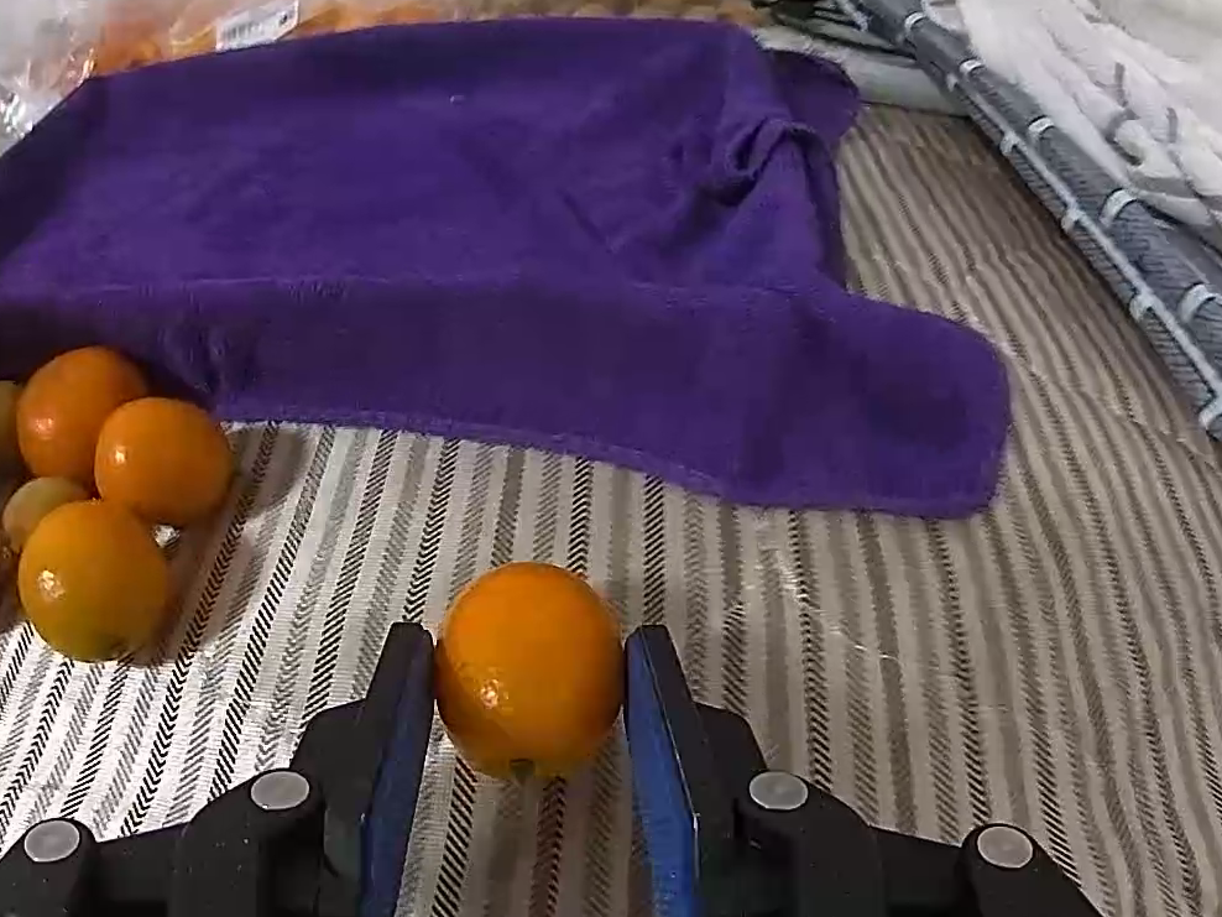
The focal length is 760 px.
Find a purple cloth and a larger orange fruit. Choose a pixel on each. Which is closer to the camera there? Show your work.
Purple cloth: pixel (544, 233), depth ≈ 22.4 cm
Larger orange fruit: pixel (529, 651), depth ≈ 10.1 cm
Comparison: 10.1 < 22.4
Closer to the camera: larger orange fruit
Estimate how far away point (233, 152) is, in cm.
29.6
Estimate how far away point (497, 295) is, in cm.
15.6
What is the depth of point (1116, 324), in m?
0.192
